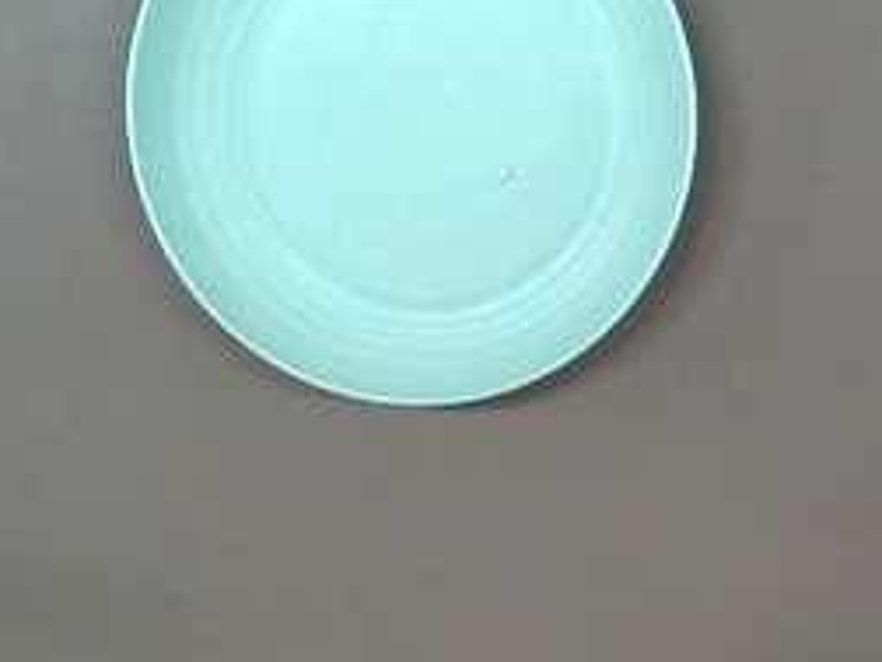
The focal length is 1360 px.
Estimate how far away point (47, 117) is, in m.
0.567
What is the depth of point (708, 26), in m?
0.545
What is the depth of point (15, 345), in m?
0.590
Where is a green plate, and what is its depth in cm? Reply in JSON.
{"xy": [414, 92], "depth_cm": 55.1}
